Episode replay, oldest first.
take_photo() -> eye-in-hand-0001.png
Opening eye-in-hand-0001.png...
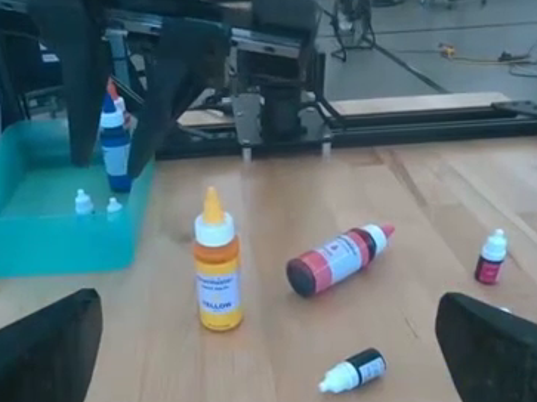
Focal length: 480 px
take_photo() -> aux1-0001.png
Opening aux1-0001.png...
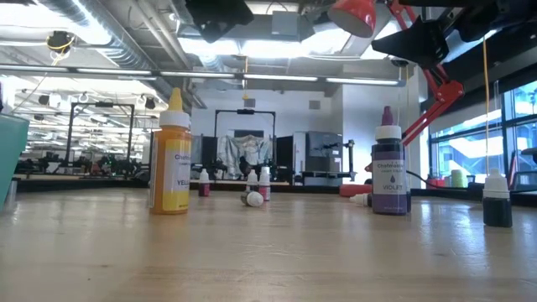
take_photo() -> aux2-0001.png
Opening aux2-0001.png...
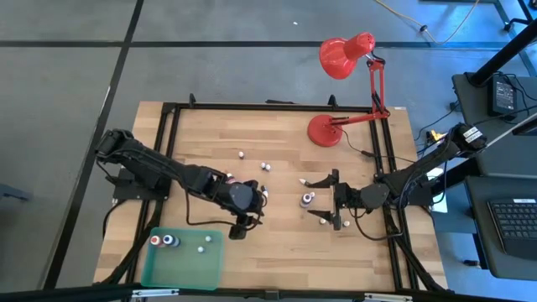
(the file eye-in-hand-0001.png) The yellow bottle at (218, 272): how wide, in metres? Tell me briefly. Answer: Approximately 0.033 metres.
